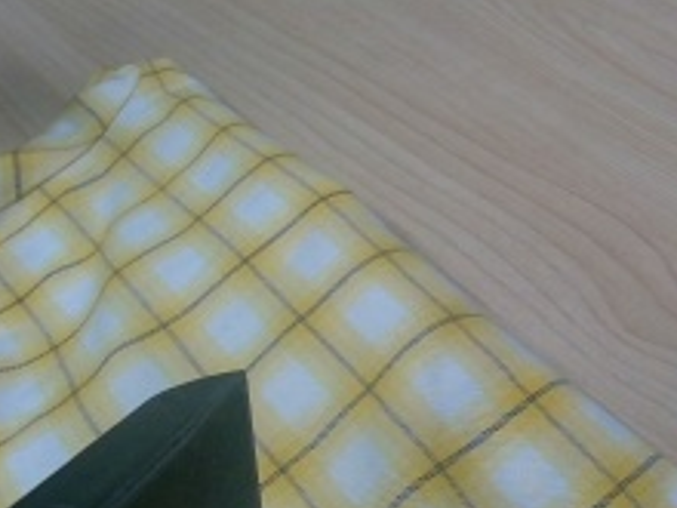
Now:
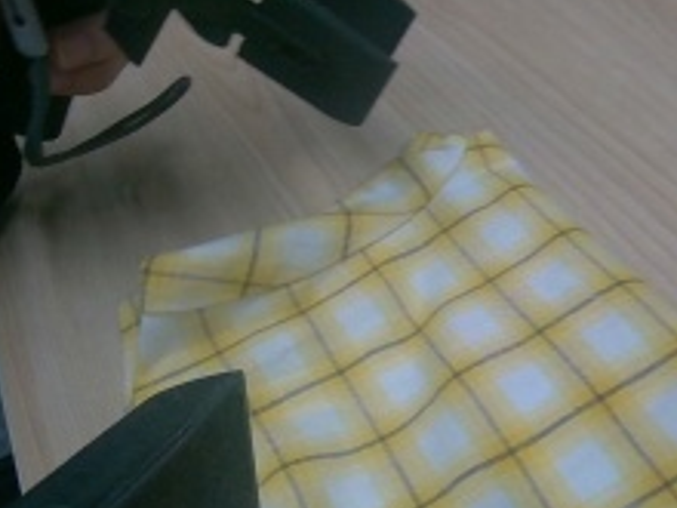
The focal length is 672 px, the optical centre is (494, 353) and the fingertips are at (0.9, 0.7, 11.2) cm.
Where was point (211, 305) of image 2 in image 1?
out of view
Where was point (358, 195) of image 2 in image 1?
[38, 138]
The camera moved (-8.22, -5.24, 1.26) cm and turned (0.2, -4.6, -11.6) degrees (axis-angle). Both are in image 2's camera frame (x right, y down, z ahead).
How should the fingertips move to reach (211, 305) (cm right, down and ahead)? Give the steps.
In image 1: out of view, so can't triangulate
Estimated depth ≈ 21.6 cm
Right of the camera = (x - centre x) × depth / focal length = (211 - 494) × 21.6 / 672 = -9.1 cm
Down from the camera = (y - centre y) × depth / focal length = (305 - 353) × 21.6 / 672 = -1.5 cm
Offset = (right, down, depth) - fingertips = (-9.1, -1.5, 21.6) - (0.9, 0.7, 11.2) = (-10.0, -2.2, 10.4) cm
Between the fingers? no
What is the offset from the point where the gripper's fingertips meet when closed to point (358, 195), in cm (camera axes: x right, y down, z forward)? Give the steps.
In image 1: (38, 138)
Lens distortion: small
Corrected for the turn = (38, 138) rotated by (-0.2, 4.6, 11.6) degrees = (162, 73)
Shift in x = 162 - 358 = -196 px
Pixels from centre = 162 - 494 = -332 px
Depth = (focal length × move right - pixels from centre × move ahead) / shift = (672 × (-8.22) - (-332) × 1.26) / (-196) = (-5523.84 - (-418.32)) / (-196) = -5105.52 / (-196) = 26.0 cm
Right of the camera = (x - centre x) × depth / focal length = (358 - 494) × 26.0 / 672 = -5.3 cm
Down from the camera = (y - centre y) × depth / focal length = (195 - 353) × 26.0 / 672 = -6.1 cm
Offset = (right, down, depth) - fingertips = (-5.3, -6.1, 26.0) - (0.9, 0.7, 11.2) = (-6.2, -6.8, 14.8) cm
Between the fingers? no
